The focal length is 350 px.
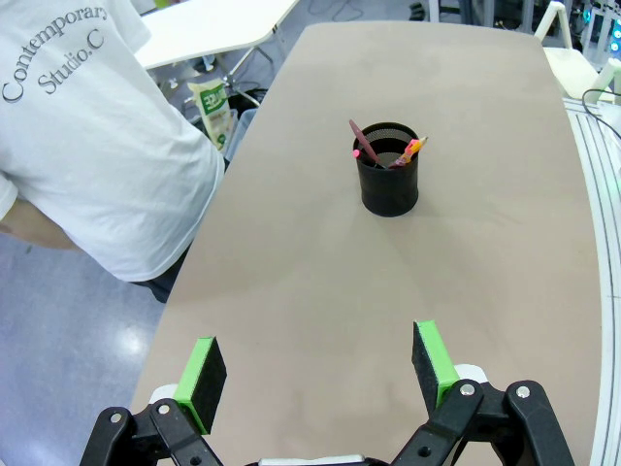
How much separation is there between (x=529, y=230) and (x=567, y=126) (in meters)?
0.254

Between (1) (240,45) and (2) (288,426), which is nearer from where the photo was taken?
(2) (288,426)

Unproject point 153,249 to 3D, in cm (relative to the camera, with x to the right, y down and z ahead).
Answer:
(-30.7, 1.6, 63.2)

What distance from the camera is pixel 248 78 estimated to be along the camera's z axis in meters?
2.419

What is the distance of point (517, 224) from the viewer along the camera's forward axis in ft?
1.410

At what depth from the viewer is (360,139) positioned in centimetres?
41.5

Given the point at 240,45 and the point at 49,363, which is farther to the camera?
the point at 49,363

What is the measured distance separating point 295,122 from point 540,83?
0.501m

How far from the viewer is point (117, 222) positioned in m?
0.557

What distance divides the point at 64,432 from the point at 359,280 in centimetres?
195.1

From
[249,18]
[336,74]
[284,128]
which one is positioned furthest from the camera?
[249,18]

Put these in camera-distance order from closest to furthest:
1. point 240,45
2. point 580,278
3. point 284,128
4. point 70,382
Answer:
point 580,278 < point 284,128 < point 240,45 < point 70,382

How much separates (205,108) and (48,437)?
2.080m

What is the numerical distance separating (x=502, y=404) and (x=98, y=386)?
6.339ft

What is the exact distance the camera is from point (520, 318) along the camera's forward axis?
1.213ft

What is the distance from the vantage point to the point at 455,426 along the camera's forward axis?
77 millimetres

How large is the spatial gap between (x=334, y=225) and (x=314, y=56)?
1.508 ft

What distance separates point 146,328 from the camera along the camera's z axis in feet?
5.167

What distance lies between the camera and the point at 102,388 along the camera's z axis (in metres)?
1.457

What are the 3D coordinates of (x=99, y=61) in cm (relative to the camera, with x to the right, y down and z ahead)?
(-33.2, -27.8, 42.6)

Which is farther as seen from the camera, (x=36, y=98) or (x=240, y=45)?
(x=240, y=45)

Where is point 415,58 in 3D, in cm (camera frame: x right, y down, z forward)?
(21.5, -38.2, 65.1)

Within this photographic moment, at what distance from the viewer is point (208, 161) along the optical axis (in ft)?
2.221
